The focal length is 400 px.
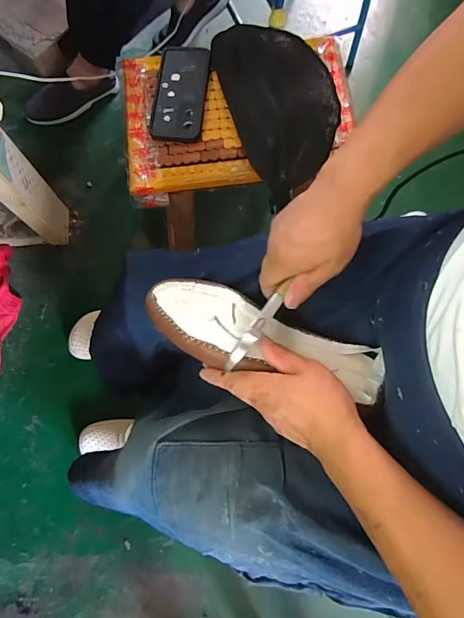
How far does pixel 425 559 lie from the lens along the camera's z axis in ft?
1.021

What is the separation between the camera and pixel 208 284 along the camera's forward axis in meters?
0.459

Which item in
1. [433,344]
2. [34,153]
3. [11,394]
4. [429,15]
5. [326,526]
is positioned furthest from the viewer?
[429,15]

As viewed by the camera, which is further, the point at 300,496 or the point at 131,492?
the point at 131,492

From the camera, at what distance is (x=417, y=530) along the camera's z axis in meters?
0.320

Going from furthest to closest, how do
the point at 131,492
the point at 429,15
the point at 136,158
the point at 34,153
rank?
the point at 429,15
the point at 34,153
the point at 136,158
the point at 131,492

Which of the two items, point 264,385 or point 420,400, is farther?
point 264,385

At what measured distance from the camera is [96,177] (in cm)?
108.3

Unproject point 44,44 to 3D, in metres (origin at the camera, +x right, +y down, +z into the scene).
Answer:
(-0.538, -0.759, 1.035)

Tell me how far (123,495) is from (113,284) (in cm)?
65.5

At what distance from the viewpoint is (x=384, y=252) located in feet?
1.441

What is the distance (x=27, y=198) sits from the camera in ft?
2.501

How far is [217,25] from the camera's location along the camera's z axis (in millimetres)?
1166

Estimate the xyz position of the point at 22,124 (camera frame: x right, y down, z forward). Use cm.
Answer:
(-62.1, -54.8, 108.3)

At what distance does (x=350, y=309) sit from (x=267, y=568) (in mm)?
277

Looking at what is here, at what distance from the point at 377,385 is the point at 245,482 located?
0.164m

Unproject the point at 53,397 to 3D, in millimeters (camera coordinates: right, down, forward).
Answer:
(-440, 212, 960)

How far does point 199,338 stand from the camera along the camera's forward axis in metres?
0.416

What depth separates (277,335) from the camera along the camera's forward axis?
437mm

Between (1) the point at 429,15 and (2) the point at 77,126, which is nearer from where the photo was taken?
(2) the point at 77,126

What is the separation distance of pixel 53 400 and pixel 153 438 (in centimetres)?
61.3

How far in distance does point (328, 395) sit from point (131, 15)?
89.5 cm

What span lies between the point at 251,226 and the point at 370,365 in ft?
2.468
